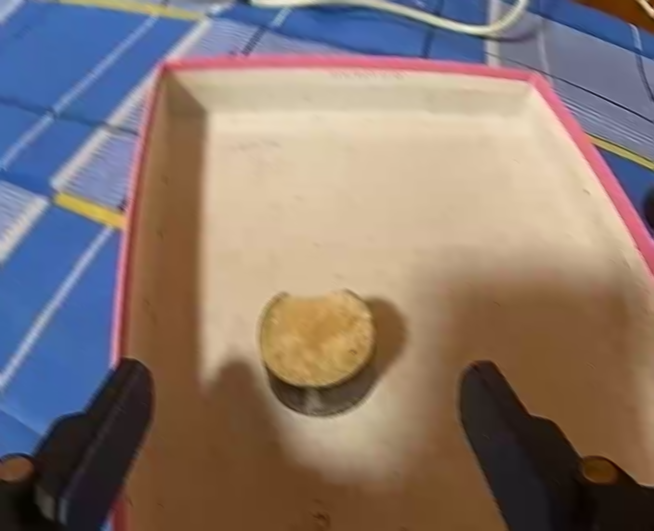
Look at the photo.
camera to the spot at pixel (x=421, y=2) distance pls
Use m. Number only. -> 0.329
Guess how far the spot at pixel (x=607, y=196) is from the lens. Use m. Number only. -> 0.194
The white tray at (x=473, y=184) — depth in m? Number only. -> 0.220
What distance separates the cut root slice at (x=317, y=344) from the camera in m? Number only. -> 0.139
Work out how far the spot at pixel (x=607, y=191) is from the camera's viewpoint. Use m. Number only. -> 0.194
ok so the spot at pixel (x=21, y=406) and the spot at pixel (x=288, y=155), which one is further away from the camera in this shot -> spot at pixel (x=288, y=155)
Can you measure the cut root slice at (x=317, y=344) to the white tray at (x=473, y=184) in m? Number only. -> 0.121
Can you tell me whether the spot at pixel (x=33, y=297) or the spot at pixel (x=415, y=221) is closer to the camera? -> spot at pixel (x=33, y=297)
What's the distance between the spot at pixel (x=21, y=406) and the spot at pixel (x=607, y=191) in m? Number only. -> 0.242
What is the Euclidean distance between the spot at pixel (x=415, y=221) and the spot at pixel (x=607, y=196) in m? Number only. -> 0.087
